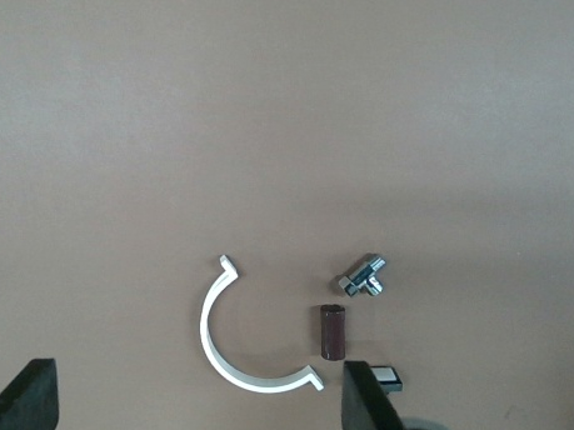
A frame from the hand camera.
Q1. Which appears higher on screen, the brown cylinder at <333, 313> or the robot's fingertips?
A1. The brown cylinder at <333, 313> is higher in the photo.

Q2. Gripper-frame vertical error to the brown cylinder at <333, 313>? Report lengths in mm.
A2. The gripper's vertical error to the brown cylinder at <333, 313>, expressed in its own frame, is 101 millimetres down.

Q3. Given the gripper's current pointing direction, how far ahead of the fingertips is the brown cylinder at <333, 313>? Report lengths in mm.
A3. The gripper's remaining advance to be level with the brown cylinder at <333, 313> is 402 millimetres.

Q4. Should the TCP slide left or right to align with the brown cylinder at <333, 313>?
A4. To center on the brown cylinder at <333, 313>, the arm must translate right.

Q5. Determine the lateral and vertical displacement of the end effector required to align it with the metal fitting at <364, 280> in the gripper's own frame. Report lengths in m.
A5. In the tool frame, pointing the fingers straight at the metal fitting at <364, 280> calls for a shift of 0.167 metres right and 0.062 metres down.

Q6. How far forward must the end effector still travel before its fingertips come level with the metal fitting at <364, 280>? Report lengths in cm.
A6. The axial distance from the jaws to the metal fitting at <364, 280> is 40.2 centimetres.

